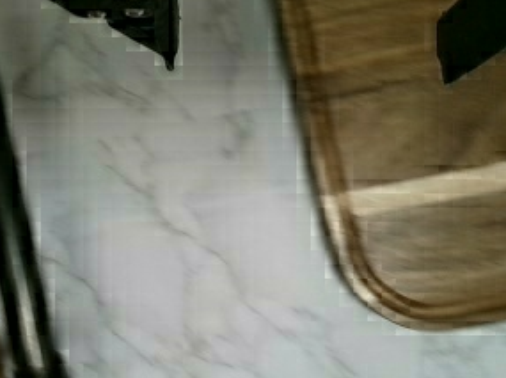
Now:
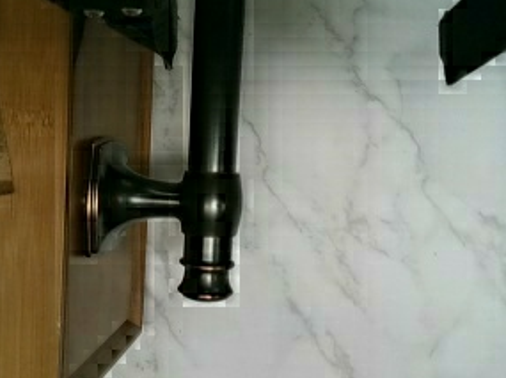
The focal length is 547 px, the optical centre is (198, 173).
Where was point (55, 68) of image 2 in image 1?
out of view
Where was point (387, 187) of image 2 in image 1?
[214, 306]
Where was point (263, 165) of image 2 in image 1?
[105, 316]
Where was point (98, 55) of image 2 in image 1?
out of view
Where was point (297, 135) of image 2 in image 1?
[127, 281]
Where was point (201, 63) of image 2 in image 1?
[0, 271]
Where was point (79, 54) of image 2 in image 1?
out of view
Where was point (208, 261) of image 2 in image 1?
out of view
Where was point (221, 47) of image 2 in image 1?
[13, 254]
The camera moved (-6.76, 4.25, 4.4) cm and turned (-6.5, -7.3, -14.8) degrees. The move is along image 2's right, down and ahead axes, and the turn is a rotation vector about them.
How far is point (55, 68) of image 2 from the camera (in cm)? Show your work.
Match in image 1: out of view, so can't triangulate
Depth by eye ≈ 19.5 cm
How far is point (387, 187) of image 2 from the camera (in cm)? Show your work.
Match in image 1: (214, 306)
Lens distortion: small
With the camera's turn undone = (214, 306) rotated by (6.5, 7.3, 14.8) degrees = (256, 252)
Shift in x = 256 - 387 = -131 px
Pixels from centre = 256 - 198 = 58 px
Depth = (focal length · move right - pixels from centre · move ahead) / shift = (547 · (-6.76) - 58 · 4.4) / (-131) = (-3697.72 - 255.2) / (-131) = -3952.92 / (-131) = 30.2 cm
